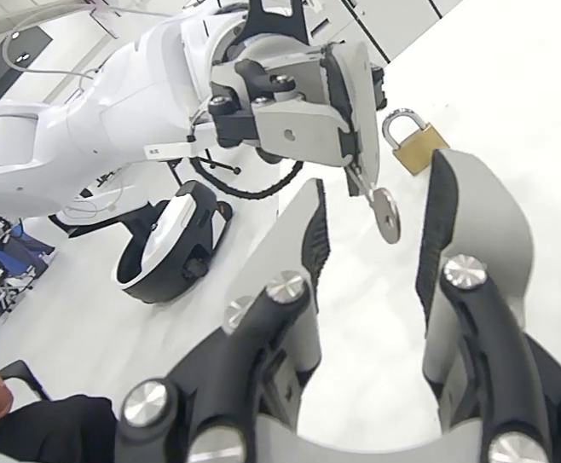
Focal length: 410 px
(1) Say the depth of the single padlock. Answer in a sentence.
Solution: Its depth is about 13.9 inches.
